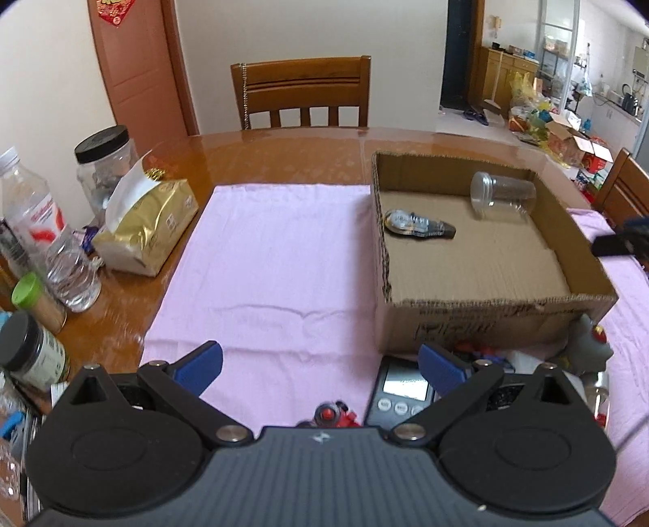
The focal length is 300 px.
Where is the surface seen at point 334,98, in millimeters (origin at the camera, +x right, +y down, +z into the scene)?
(37, -488, 748)

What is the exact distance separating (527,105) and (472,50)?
38.32 inches

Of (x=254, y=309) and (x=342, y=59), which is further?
(x=342, y=59)

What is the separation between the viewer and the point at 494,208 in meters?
0.381

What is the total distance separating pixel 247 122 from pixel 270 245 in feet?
1.913

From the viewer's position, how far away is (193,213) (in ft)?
1.301

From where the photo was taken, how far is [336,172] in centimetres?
46.6

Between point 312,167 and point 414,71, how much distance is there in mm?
1770

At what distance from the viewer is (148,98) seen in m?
1.398

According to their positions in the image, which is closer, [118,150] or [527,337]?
[527,337]

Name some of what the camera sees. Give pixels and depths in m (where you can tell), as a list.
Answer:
- clear plastic jar (503, 197)
- water bottle (45, 227)
- small red toy (330, 415): 0.199 m
- wooden chair (302, 96): 0.741 m
- correction tape dispenser (420, 224): 0.337 m
- shallow cardboard box (479, 320): 0.213 m

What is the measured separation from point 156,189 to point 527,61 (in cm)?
411.2

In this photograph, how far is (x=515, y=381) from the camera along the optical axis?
78 mm

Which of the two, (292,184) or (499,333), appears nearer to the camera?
(499,333)

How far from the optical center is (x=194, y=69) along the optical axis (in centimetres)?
163.9

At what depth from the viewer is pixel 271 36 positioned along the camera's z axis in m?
1.495

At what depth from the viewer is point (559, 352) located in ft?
0.765

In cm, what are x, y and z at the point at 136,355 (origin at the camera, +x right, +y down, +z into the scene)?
(-19.1, 8.6, 26.2)
